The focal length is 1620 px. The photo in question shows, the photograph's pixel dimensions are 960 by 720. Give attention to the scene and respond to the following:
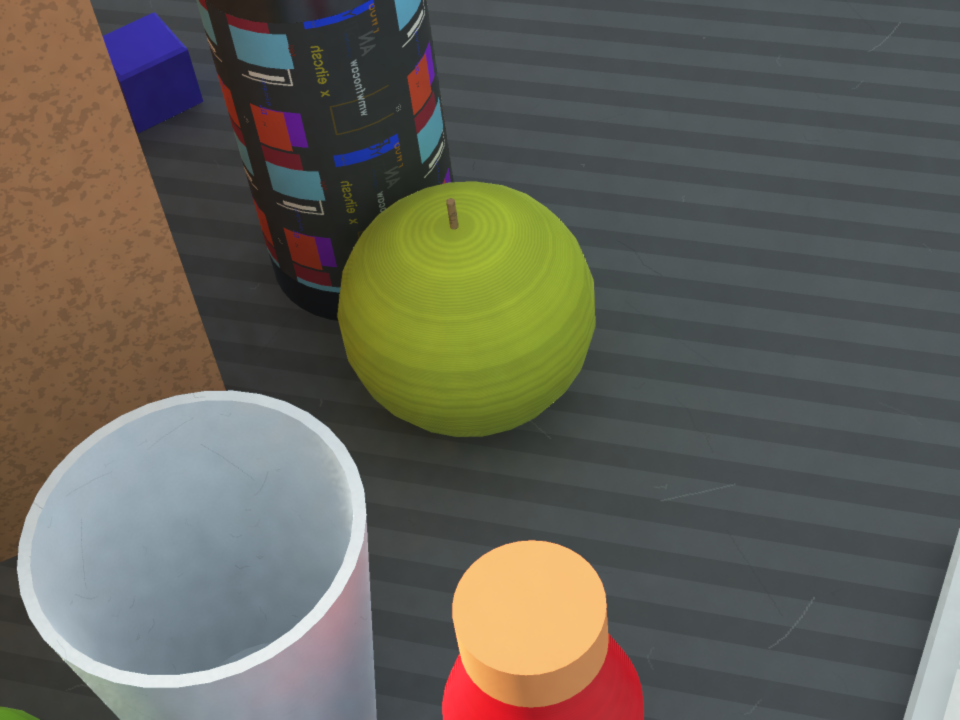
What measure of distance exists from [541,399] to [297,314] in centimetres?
11.0

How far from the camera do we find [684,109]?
592 millimetres

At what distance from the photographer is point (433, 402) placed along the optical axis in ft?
1.530

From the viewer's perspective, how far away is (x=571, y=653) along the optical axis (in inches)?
12.05

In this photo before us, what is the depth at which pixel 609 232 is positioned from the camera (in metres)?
0.556

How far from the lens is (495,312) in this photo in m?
0.454

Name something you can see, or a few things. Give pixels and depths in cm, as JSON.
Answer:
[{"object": "block", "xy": [152, 71], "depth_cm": 59.5}]

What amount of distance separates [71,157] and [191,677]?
13.4 centimetres

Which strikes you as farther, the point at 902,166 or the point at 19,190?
the point at 902,166

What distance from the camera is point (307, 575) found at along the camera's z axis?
435mm

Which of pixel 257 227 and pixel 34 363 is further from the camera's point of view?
pixel 257 227

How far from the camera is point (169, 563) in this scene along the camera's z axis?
42.6cm

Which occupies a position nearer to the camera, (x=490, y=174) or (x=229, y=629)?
(x=229, y=629)

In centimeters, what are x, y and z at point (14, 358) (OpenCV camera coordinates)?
(-12.6, 0.0, 43.7)

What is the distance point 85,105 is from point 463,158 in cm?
21.7

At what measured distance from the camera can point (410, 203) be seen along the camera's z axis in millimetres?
478

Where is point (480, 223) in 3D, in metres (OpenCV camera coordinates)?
(0.000, -0.039, 0.465)

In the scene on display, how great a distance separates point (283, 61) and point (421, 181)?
0.230 ft
